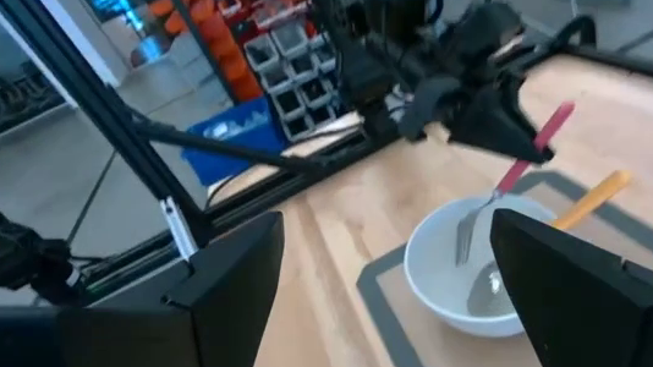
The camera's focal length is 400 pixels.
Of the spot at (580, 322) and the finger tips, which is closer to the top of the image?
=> The finger tips are nearer the top of the image than the spot at (580, 322).
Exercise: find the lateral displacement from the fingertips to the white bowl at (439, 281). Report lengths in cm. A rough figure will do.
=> 8 cm to the right, roughly.
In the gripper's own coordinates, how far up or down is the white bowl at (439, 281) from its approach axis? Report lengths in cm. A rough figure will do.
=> The gripper should go 21 cm down.
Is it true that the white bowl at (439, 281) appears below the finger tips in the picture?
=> Yes.
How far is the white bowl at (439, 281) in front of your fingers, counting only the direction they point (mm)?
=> 241 mm from the fingertips.
